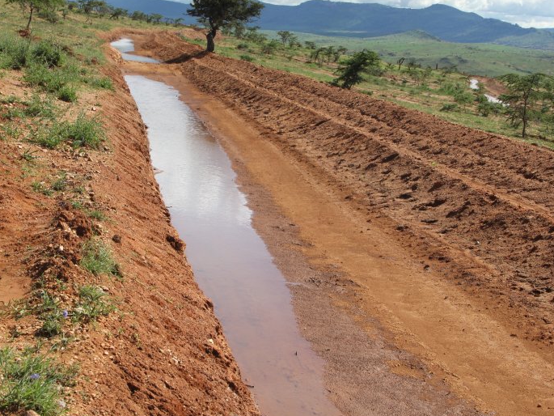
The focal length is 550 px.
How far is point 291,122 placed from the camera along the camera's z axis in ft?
82.4

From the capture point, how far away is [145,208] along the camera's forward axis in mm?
11541

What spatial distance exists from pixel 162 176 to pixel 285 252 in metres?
6.60

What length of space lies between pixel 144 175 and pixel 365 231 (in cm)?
587

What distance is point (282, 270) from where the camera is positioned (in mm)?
11661

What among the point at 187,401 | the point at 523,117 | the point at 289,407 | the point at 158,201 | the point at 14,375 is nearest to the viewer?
the point at 14,375

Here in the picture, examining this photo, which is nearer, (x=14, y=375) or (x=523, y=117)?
(x=14, y=375)

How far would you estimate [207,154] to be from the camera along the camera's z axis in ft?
68.6

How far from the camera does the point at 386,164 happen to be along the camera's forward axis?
18.0 m

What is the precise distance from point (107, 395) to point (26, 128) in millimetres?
8515

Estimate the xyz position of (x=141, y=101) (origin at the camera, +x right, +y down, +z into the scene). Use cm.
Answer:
(-744, -583, 3032)

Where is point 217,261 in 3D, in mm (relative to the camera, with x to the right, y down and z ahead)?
(-1272, 1160, 11902)

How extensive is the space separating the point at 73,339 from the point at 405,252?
8678 mm

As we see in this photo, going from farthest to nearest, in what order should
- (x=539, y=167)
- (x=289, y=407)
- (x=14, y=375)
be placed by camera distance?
(x=539, y=167) > (x=289, y=407) > (x=14, y=375)

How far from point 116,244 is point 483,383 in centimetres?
584

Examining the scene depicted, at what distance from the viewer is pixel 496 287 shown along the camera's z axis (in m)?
10.7

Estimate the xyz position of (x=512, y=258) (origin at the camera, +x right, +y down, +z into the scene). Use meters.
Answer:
(5.01, 1.08, 11.57)

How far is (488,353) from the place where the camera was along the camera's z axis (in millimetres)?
8846

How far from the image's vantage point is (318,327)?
953 centimetres

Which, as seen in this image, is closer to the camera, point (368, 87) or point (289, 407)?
point (289, 407)

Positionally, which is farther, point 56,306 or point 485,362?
point 485,362

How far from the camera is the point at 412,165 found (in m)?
17.2

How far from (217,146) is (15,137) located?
11.9 m
